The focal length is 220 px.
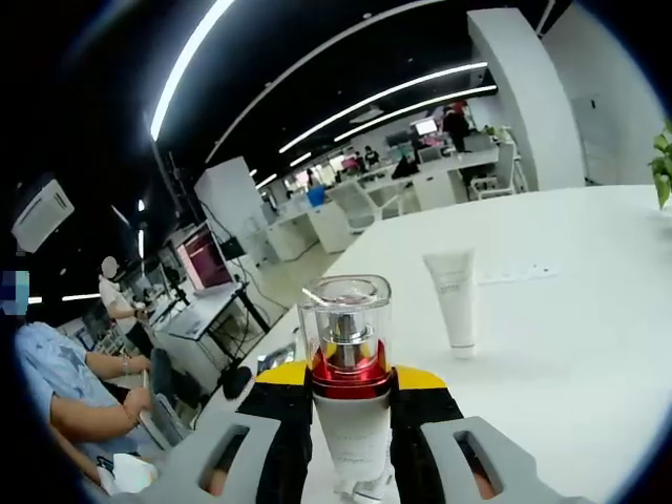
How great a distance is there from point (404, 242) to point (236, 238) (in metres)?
4.133

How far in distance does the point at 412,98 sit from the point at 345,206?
12.823 feet

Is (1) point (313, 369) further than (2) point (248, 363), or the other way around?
(2) point (248, 363)

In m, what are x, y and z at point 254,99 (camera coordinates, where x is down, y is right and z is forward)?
(-2.301, -1.330, 2.274)

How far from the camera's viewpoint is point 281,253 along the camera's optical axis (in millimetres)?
3658

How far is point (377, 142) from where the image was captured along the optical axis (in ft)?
15.616

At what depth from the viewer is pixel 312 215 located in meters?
2.936

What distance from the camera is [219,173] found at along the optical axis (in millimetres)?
3678

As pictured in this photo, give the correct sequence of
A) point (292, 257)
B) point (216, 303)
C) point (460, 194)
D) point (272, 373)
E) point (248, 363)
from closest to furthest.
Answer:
point (272, 373) → point (248, 363) → point (216, 303) → point (460, 194) → point (292, 257)

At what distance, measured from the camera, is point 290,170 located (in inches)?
194.00

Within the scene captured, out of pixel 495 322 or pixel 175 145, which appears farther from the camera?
pixel 175 145

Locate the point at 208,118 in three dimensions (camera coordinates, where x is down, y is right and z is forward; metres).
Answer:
(-2.112, -2.050, 2.224)

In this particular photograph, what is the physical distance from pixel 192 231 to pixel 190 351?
1222 mm

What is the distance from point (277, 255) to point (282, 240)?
0.395m

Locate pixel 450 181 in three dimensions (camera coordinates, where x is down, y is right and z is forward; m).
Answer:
(-0.825, 1.013, 1.959)

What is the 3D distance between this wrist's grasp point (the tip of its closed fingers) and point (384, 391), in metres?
0.042

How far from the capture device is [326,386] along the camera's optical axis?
3.32 inches

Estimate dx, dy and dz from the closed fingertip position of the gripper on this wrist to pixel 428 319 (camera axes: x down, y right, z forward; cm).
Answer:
(5.5, 14.4, 28.1)

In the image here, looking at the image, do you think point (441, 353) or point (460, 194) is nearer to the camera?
point (441, 353)

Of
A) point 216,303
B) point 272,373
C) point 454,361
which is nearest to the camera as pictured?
point 272,373

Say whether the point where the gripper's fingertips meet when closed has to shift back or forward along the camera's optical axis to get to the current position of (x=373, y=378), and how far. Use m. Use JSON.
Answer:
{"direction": "back", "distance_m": 0.042}

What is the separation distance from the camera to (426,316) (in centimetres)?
41.9

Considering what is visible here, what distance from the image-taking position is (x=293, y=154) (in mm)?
4868

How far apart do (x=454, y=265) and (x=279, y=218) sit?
11.761 ft

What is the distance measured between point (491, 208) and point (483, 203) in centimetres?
9.9

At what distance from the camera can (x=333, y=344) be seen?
0.274 feet

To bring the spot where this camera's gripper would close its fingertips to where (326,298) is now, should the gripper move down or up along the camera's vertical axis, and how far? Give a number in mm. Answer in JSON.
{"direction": "up", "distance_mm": 41}
